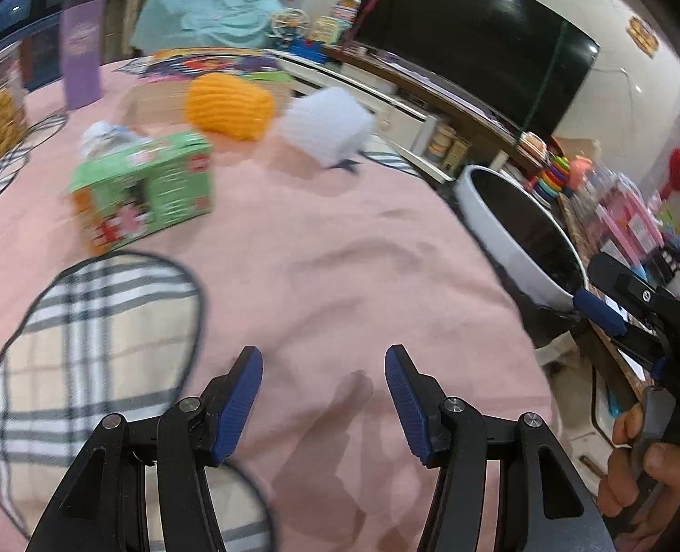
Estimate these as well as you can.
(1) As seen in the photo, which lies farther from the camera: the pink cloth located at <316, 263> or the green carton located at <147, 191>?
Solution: pink cloth
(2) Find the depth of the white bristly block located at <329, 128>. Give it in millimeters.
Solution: 202
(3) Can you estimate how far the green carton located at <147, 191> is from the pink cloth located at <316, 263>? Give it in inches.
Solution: 4
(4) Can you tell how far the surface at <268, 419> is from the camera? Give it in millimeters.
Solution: 108
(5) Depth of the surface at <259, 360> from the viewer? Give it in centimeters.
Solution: 11
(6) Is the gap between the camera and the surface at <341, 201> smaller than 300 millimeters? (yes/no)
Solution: Yes
